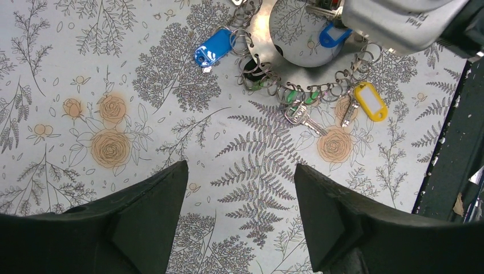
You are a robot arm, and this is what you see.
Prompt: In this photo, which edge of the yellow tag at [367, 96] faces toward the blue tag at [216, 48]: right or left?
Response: left

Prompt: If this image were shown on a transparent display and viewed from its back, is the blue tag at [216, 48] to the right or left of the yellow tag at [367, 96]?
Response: right

